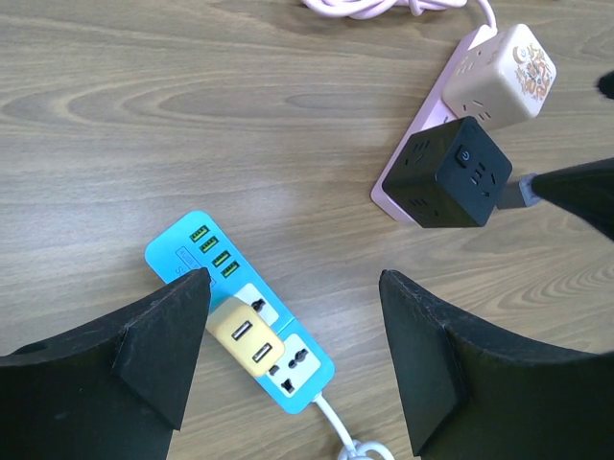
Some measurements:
If the gripper's shell got scuffed by the plug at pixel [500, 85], which side, left or right in the camera's view, would the scuff least likely be on?
Answer: left
With pixel rows counted downward from the top edge, which has the larger row number, the plug or the black adapter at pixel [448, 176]?
Answer: the black adapter
Picture a shutter sliding up over the image from the bottom. Which gets covered first: the plug or the black adapter?
Answer: the black adapter
